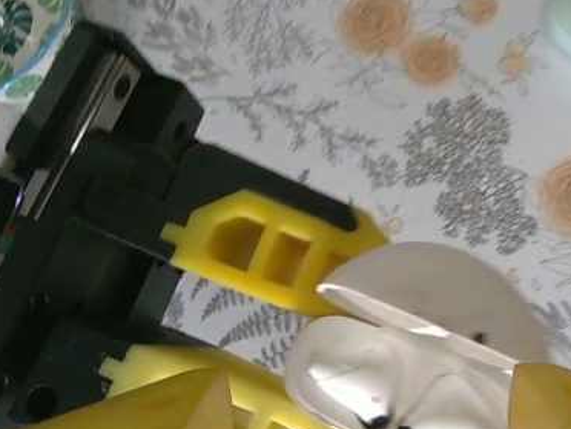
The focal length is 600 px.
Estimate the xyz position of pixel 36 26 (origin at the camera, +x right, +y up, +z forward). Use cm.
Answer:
(-15.7, 11.9, 39.2)

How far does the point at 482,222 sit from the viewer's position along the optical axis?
0.280 metres

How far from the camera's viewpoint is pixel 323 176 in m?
0.314

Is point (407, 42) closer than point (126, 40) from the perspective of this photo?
No

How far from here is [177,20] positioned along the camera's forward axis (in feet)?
1.216

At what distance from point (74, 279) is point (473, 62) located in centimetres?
23.7

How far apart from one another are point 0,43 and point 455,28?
0.285 metres

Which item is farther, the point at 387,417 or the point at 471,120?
the point at 471,120

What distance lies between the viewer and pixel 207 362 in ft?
0.406

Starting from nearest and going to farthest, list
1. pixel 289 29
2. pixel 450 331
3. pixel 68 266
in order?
1. pixel 450 331
2. pixel 68 266
3. pixel 289 29

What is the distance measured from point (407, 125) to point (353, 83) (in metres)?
0.039

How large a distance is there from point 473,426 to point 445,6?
0.260 meters

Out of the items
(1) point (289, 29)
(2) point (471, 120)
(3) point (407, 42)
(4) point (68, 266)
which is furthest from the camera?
(1) point (289, 29)

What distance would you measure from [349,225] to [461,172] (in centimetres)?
17.8

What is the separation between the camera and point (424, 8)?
317 mm

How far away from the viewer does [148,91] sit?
14.8 centimetres

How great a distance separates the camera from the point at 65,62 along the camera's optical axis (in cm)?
13.2

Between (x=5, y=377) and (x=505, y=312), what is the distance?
0.313 ft

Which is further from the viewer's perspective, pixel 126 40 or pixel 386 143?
pixel 386 143

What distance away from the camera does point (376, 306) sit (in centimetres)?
11.1

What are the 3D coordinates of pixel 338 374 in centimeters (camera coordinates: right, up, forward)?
(1.1, -3.1, 11.9)

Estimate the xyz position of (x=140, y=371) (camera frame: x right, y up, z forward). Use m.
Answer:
(-0.027, -0.029, 0.120)

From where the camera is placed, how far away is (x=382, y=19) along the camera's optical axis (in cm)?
32.4
